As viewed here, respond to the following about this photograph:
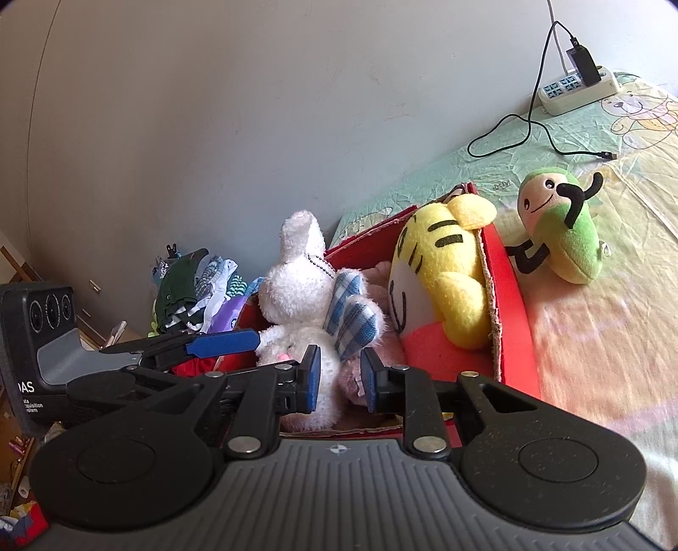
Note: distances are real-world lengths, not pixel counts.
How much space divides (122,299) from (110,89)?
45.65 inches

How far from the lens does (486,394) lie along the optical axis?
0.255 feet

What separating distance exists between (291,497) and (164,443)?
0.099 feet

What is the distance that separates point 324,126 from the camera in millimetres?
634

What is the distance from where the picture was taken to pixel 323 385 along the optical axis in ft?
0.65

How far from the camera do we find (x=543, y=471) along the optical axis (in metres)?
0.04

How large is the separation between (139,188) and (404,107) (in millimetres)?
842

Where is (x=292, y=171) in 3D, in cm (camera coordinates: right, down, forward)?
(-11.5, -25.0, 72.8)

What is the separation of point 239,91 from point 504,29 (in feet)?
1.89

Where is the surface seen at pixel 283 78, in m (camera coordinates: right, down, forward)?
(-0.119, -0.416, 0.570)

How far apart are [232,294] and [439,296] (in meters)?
0.78

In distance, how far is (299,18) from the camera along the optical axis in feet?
1.54

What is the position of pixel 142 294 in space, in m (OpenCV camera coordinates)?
(-0.945, 0.092, 1.302)

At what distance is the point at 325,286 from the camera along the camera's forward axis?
0.939ft

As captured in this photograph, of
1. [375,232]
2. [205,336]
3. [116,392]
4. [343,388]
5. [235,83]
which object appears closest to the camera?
[116,392]

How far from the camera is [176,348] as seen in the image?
20.6cm

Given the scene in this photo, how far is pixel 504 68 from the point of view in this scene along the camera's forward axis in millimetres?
453

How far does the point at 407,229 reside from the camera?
0.21 meters

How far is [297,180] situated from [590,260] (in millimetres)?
661

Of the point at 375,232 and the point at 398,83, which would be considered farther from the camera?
the point at 398,83

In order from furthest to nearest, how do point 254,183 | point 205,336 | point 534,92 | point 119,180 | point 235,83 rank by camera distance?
1. point 119,180
2. point 254,183
3. point 235,83
4. point 534,92
5. point 205,336

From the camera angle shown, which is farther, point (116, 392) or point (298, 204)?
point (298, 204)

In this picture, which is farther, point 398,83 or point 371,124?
point 371,124
